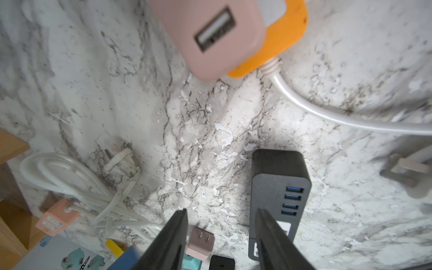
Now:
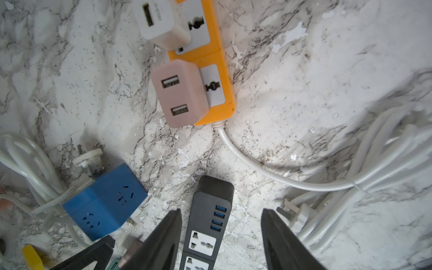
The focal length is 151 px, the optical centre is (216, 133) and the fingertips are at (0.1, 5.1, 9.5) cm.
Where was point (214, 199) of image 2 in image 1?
[282, 179]
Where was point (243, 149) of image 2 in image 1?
[314, 97]
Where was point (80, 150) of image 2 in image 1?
[109, 155]
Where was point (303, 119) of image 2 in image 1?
out of view
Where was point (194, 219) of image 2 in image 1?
[258, 205]
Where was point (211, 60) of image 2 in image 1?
out of view
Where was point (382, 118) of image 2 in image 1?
out of view
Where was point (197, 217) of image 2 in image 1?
[261, 203]
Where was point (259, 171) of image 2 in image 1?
[346, 124]
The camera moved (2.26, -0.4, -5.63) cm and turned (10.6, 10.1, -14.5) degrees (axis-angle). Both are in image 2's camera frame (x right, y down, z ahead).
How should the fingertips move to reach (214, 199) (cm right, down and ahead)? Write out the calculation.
In image 1: (282, 179)
Lens distortion: small
With the camera's turn undone = (282, 179) rotated by (-10.6, -10.1, 14.5) degrees = (239, 221)
Parallax in x = 239 - 214 = 25 px
Pixels from centre = 239 - 216 = 23 px
Depth = (focal length × move right - pixels from centre × move ahead) / parallax = (151 × 2.26 - 23 × (-5.63)) / 25 = (341.26 - (-129.49)) / 25 = 470.75 / 25 = 18.8 cm
Right of the camera ≈ -0.3 cm
Down from the camera ≈ 7.5 cm
Offset = (right, down, depth) - fingertips = (-0.3, 7.5, 18.8) - (0.1, 5.1, 9.5) = (-0.4, 2.4, 9.3) cm
Between the fingers? no
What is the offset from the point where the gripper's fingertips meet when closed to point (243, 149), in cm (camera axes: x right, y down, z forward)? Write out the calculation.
In image 1: (314, 97)
Lens distortion: small
With the camera's turn undone = (314, 97) rotated by (-10.6, -10.1, 14.5) degrees = (281, 147)
Parallax in x = 281 - 243 = 38 px
Pixels from centre = 281 - 216 = 65 px
Depth = (focal length × move right - pixels from centre × move ahead) / parallax = (151 × 2.26 - 65 × (-5.63)) / 38 = (341.26 - (-365.95)) / 38 = 707.21 / 38 = 18.6 cm
Right of the camera ≈ 3.3 cm
Down from the camera ≈ 1.7 cm
Offset = (right, down, depth) - fingertips = (3.3, 1.7, 18.6) - (0.1, 5.1, 9.5) = (3.2, -3.4, 9.1) cm
Between the fingers? no
